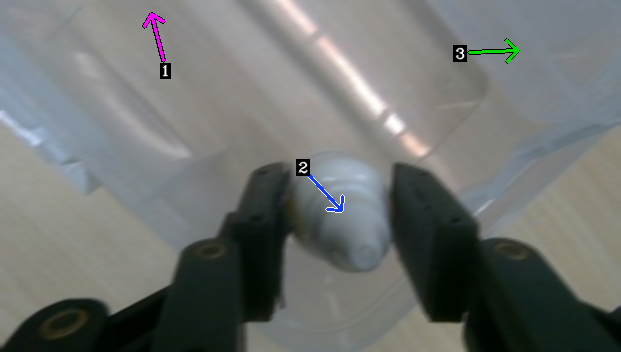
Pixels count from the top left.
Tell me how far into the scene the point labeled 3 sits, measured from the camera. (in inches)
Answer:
9in
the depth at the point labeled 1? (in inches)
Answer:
8in
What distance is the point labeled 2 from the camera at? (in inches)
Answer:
3in
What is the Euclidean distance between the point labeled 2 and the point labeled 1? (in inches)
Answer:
8in
